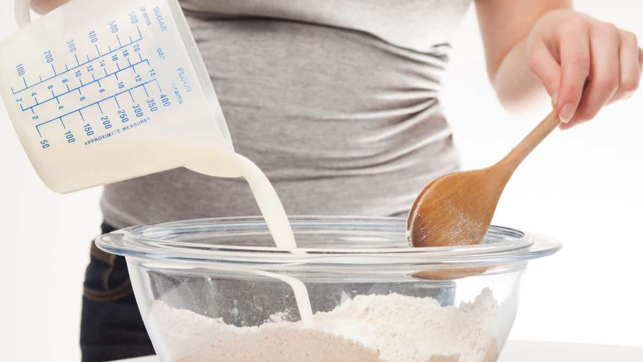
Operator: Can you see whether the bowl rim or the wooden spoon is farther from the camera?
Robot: the wooden spoon
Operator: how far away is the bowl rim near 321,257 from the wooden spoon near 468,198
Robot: roughly 0.177 m
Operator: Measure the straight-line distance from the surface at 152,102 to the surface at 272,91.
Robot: roughly 0.350 m
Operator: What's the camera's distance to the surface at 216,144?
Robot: roughly 0.641 m
